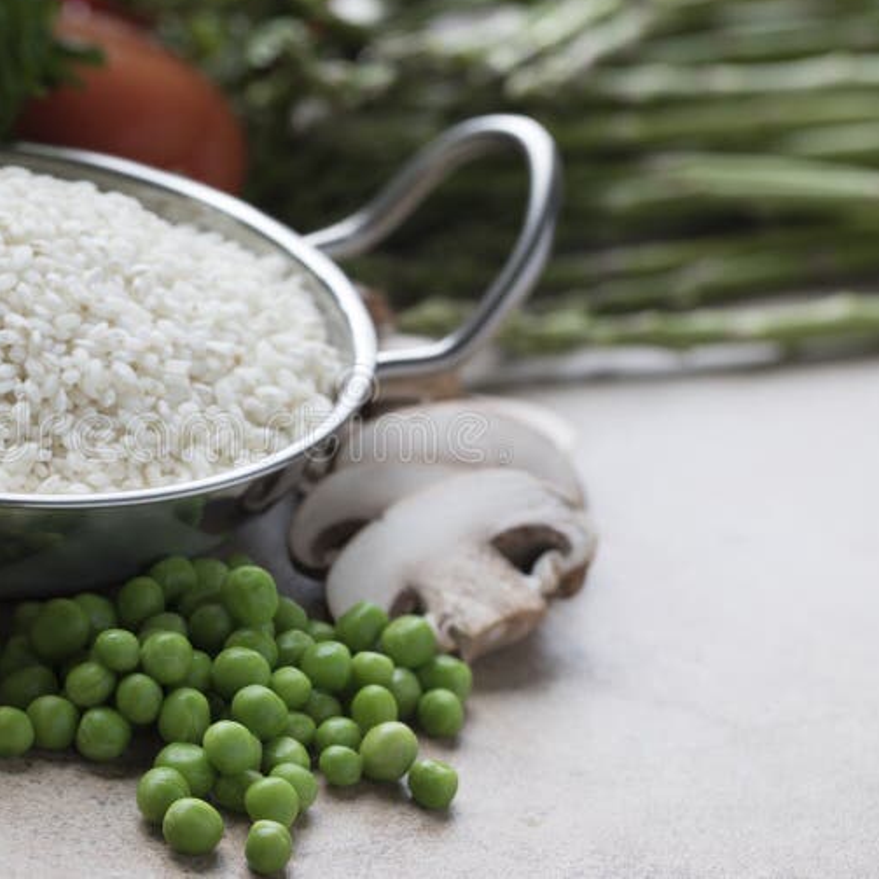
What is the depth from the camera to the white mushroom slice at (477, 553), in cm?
51.8
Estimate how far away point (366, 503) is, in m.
0.53
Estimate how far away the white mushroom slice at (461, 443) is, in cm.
54.4
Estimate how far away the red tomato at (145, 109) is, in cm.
62.7
